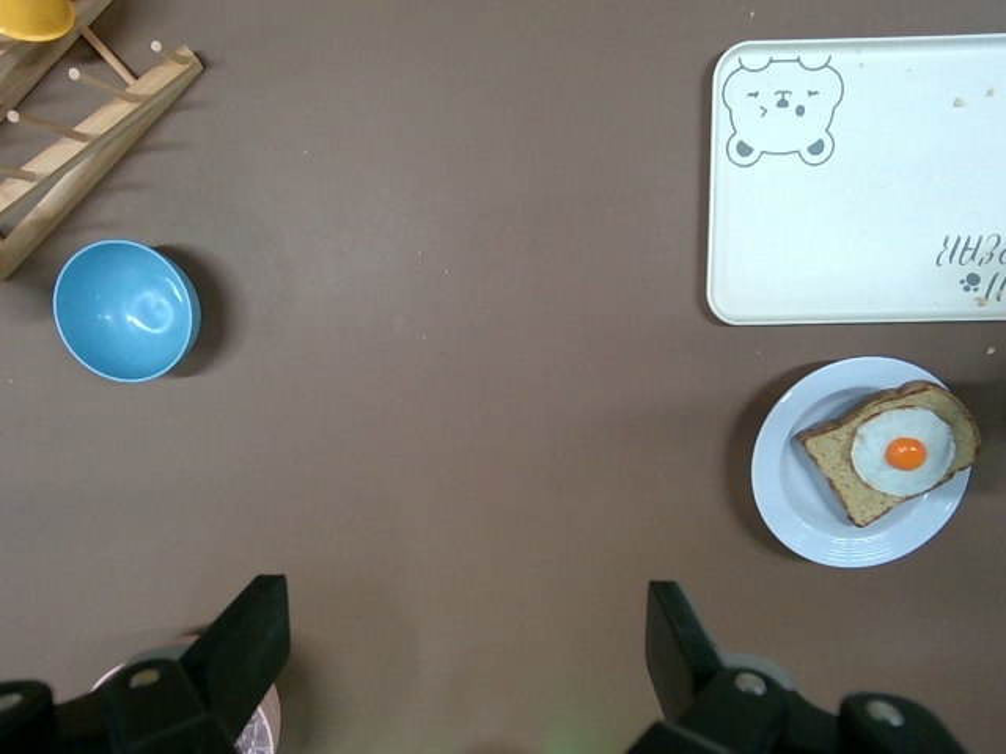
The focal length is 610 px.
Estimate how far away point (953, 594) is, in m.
0.665
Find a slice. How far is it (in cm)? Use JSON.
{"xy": [829, 440], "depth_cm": 58.9}
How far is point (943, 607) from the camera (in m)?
0.667
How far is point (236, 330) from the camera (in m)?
0.629
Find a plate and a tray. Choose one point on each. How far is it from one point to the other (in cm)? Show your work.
Plate: at (802, 511), depth ≈ 63.0 cm
Tray: at (857, 173), depth ≈ 59.3 cm
Offset in the image plane ≈ 34.1 cm
Depth offset = 63.0 − 59.3 = 3.7 cm
Distance = √(offset in the image plane² + depth offset²) = √(34.1² + 3.7²) = 34.3 cm
